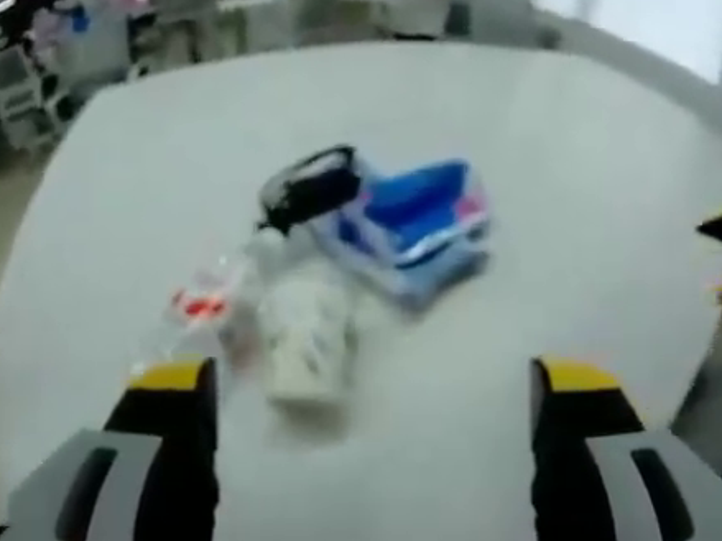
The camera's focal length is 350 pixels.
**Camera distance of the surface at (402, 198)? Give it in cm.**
Roughly 32.4 cm.

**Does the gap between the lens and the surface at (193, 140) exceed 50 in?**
No.

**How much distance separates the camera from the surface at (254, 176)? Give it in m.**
Roughly 0.416 m.

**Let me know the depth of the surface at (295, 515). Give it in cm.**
17.8 cm from the camera.

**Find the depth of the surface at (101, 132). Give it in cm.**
About 51.5 cm.

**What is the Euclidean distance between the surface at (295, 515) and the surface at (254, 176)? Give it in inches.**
Roughly 14.7 in in a straight line.

